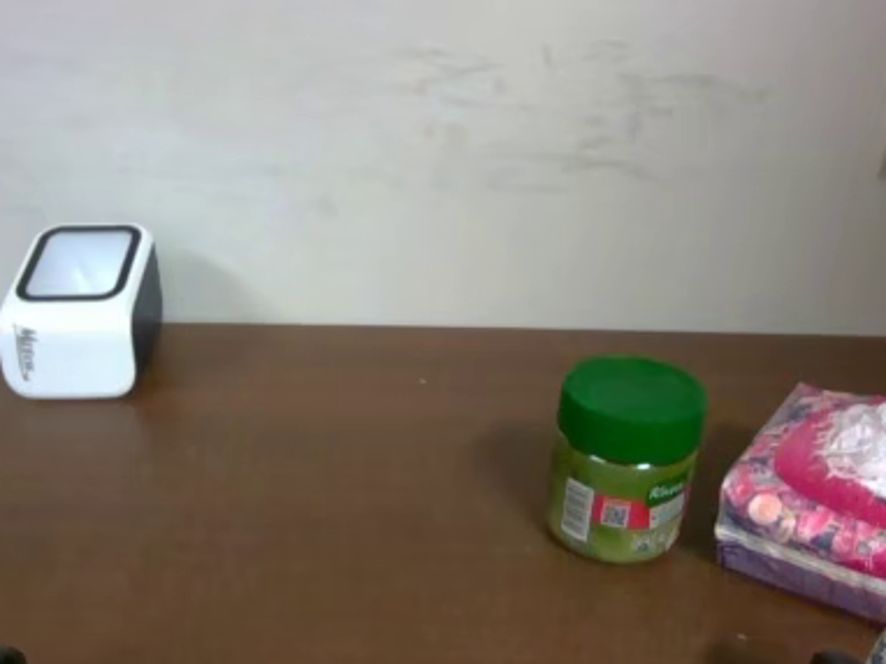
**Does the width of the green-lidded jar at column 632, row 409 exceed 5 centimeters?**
Yes

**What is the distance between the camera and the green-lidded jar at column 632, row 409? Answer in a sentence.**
In this image, the depth of the green-lidded jar at column 632, row 409 is roughly 33.2 centimeters.

